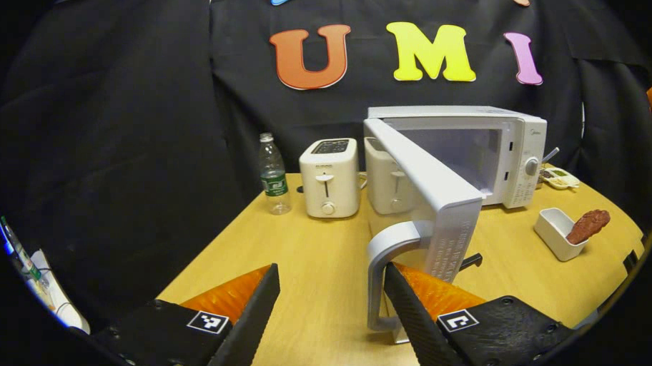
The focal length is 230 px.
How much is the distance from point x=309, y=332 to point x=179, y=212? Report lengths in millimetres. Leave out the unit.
657
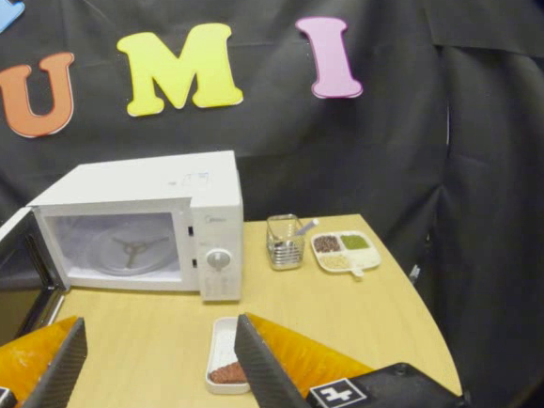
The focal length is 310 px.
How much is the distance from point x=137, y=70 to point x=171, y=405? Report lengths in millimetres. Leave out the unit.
984
